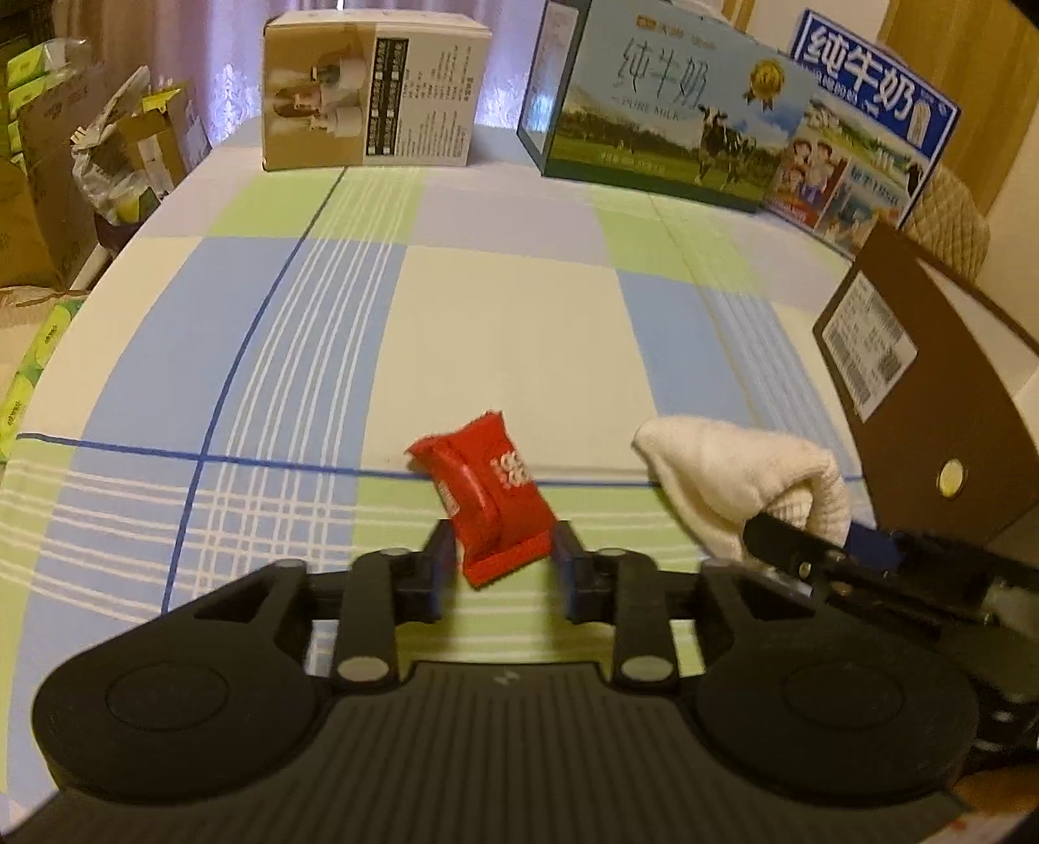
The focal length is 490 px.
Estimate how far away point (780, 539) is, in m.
0.163
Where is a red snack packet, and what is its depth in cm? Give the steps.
Pixel: (499, 514)
Edge pixels: (457, 431), (519, 567)
Size in pixels = sqrt((519 - 457)**2 + (567 - 431)**2) = 149 px
True size ~ 5.8 cm
Distance from the camera = focal length * true size / size in pixels = 490 * 5.8 / 149 = 19.1 cm
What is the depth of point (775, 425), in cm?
26.6
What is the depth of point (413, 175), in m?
0.371
